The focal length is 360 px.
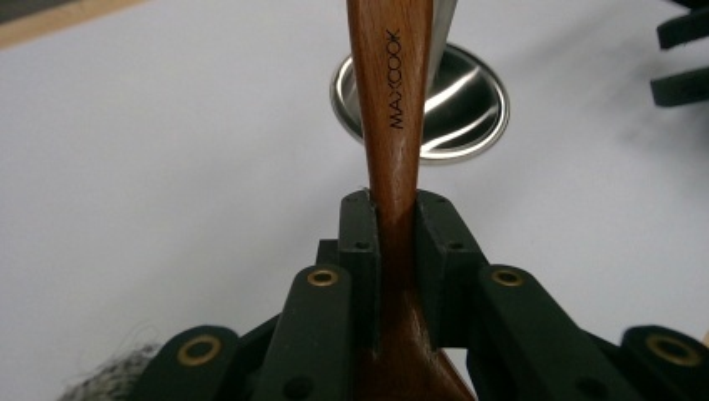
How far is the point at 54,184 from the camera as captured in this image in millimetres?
242

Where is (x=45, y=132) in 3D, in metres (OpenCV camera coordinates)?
(-0.226, -0.049, 0.264)

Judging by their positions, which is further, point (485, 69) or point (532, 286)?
point (485, 69)

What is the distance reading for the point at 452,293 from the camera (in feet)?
0.253

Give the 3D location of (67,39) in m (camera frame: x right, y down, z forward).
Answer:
(-0.253, -0.143, 0.319)

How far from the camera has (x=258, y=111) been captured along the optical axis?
0.928 feet

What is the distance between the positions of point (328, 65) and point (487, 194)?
0.564 ft

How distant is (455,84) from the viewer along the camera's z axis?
29.8 cm

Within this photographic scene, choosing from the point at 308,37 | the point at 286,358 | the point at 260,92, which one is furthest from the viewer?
the point at 308,37

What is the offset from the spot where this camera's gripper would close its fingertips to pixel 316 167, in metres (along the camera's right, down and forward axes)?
(-0.036, -0.029, 0.145)

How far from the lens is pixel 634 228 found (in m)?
0.241

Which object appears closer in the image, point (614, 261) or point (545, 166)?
point (614, 261)

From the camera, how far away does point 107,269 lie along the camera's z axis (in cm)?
21.3

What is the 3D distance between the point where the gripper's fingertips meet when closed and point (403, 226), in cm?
1.7

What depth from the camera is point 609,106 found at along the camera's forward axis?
30.0 cm

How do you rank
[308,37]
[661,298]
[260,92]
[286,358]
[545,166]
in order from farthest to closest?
[308,37] → [260,92] → [545,166] → [661,298] → [286,358]

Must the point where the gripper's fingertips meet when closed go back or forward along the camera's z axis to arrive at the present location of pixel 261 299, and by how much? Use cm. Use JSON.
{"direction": "forward", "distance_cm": 9.6}

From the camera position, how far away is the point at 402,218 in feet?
0.314

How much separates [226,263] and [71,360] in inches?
3.54

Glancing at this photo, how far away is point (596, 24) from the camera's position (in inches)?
14.11

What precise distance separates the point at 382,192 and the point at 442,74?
0.790 feet

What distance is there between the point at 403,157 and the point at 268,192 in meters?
0.167

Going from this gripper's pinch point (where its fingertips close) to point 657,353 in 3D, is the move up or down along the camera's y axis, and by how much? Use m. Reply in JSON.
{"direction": "down", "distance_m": 0.017}

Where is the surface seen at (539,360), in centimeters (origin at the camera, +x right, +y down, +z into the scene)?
(2.6, 2.3, 5.1)

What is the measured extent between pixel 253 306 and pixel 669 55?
0.425 meters

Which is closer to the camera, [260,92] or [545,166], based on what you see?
[545,166]

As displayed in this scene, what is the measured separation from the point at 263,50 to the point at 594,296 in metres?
0.312
